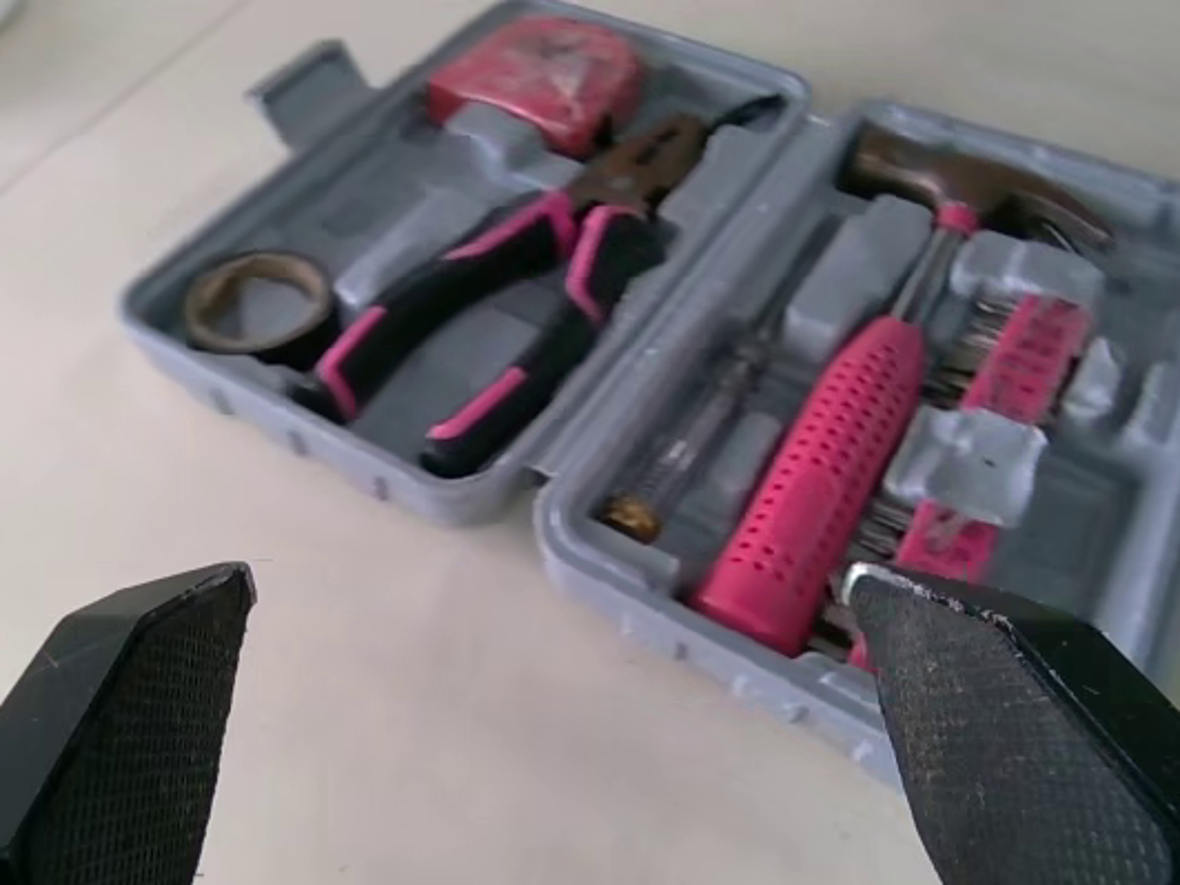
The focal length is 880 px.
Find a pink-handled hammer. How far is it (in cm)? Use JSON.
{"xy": [826, 471], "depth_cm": 19.3}
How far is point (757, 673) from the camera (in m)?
0.170
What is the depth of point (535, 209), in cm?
24.8
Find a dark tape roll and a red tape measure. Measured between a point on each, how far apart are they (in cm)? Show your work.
Dark tape roll: pixel (262, 300), depth ≈ 24.3 cm
Red tape measure: pixel (537, 72), depth ≈ 28.0 cm
Gap across the image ≈ 11.5 cm
Depth gap = 28.0 - 24.3 = 3.7 cm
Straight-line distance = sqrt(gap across the image^2 + depth gap^2) = sqrt(11.5^2 + 3.7^2) = 12.1 cm
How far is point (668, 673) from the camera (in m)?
0.189
